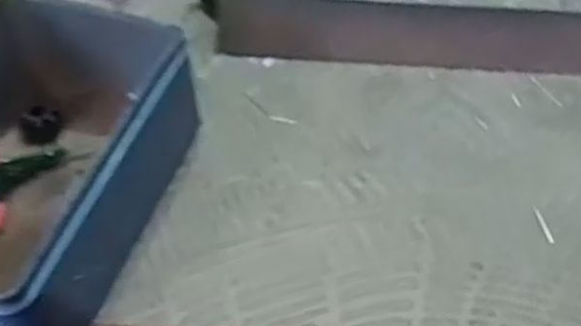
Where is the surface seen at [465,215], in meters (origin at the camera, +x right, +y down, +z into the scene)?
(0.083, 0.025, 0.350)

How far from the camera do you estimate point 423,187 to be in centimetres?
36.1

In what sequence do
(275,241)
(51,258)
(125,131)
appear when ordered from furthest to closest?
(275,241) → (125,131) → (51,258)

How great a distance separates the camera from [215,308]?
1.067 ft

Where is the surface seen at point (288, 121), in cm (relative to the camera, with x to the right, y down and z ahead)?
(-0.1, -2.2, 39.2)

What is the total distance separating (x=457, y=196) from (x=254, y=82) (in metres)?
0.129

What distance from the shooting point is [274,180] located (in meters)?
0.367

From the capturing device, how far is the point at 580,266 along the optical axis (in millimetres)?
331

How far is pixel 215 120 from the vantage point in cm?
39.3

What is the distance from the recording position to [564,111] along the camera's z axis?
15.38 inches

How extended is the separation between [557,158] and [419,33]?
0.105 meters

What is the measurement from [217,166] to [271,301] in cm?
7.9

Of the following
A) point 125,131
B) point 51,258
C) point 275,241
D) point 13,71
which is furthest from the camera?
point 13,71

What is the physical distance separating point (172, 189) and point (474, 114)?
0.159 metres

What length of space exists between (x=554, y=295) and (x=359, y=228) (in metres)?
0.092

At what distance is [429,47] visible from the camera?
16.38 inches

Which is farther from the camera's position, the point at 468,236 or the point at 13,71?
the point at 13,71

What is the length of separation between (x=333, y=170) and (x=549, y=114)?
12.2cm

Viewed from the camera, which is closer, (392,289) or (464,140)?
(392,289)

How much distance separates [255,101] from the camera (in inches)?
15.83

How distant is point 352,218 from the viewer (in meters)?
0.351

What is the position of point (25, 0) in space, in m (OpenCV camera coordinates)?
(-0.123, -0.076, 0.365)

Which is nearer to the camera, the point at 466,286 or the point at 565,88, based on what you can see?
the point at 466,286
